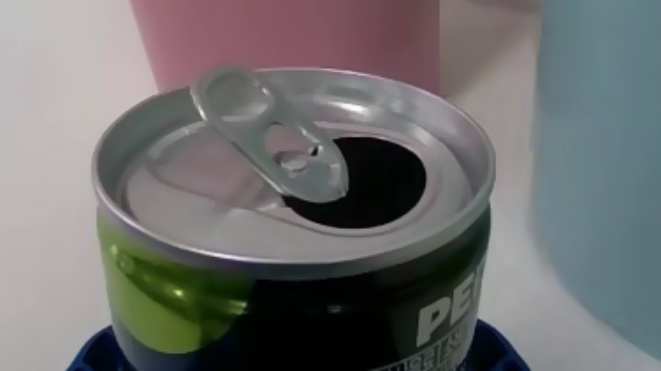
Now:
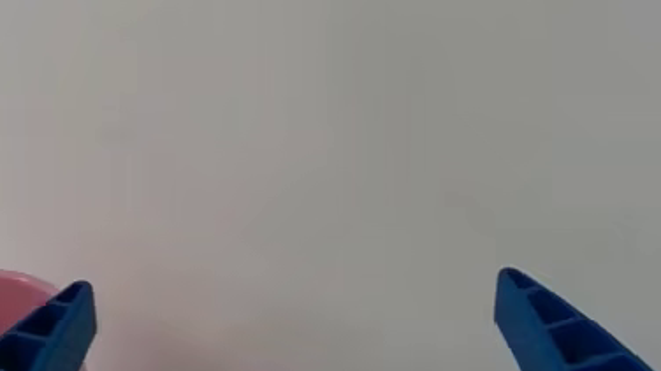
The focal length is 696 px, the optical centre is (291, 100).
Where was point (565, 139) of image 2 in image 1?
out of view
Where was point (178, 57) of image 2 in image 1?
out of view
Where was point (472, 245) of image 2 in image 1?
out of view
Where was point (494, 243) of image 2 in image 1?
out of view
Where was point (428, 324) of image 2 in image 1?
out of view
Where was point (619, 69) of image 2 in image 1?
out of view
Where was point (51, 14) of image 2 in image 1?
out of view
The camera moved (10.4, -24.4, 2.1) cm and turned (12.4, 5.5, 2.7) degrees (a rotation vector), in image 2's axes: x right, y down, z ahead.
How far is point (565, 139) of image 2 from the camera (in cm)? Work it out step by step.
Match in image 1: out of view, so can't triangulate
Depth ≈ 23.1 cm
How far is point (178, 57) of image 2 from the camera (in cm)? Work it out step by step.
Match in image 1: out of view, so can't triangulate
Depth ≈ 30.7 cm
